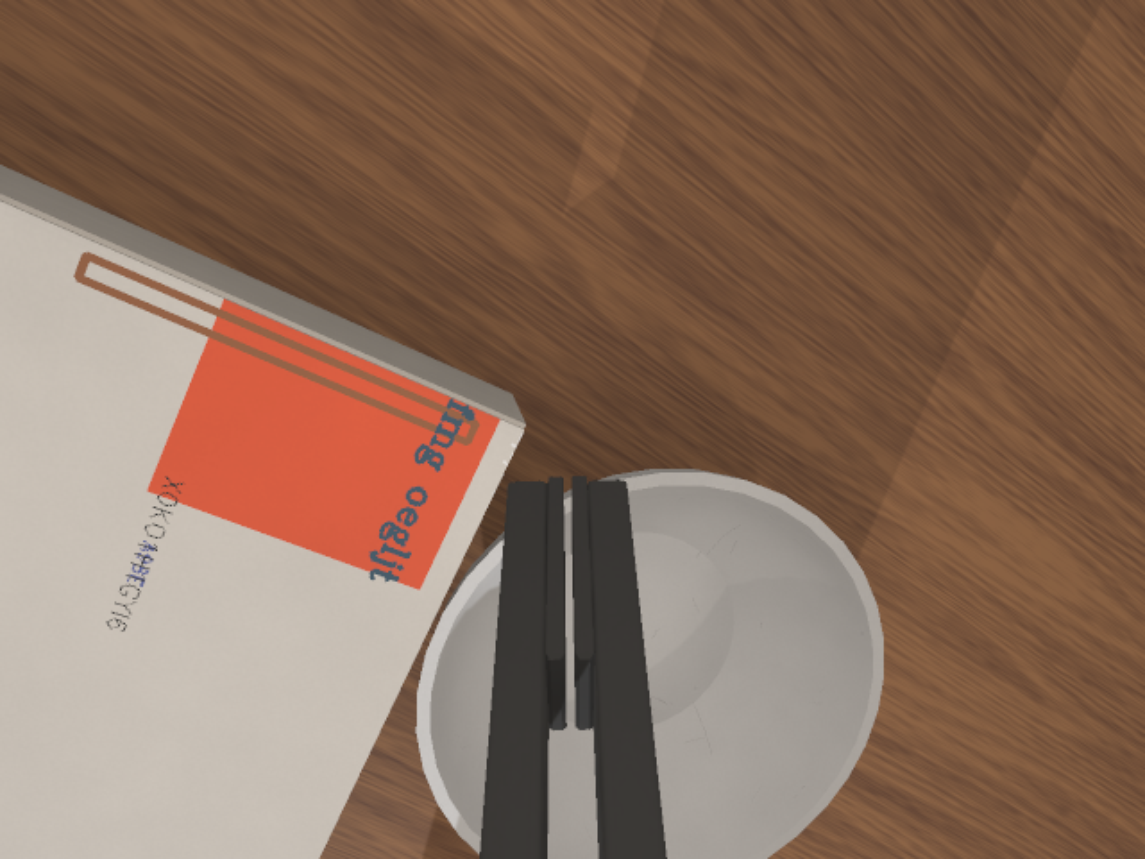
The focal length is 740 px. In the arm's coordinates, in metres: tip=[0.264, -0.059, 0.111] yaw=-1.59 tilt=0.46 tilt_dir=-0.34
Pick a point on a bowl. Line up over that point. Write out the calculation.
Bowl: at (718, 664)
Spot straight below the gripper: (513, 396)
Gap right in the image ≈ 0.055 m
Gap up in the image ≈ -0.080 m
Image right, in the arm's axes = (cos(yaw), sin(yaw)) = (cos(-1.59), sin(-1.59)) = (-0.019, -1.000)
Image up, in the arm's axes = (-sin(yaw), cos(yaw)) = (1.000, -0.019)
Move = gap right * image right + gap up * image up = 0.055 * (-0.019, -1.000) + (-0.080) * (1.000, -0.019) = (-0.081, -0.053) m
Target = tip + move = (0.264, -0.059) + (-0.081, -0.053) = (0.183, -0.112) m
Distance to move = sqrt((-0.081)^2 + (-0.053)^2) = 0.097 m
Already lined up (within 0.02 m)? 0.097 >= 0.02, so no
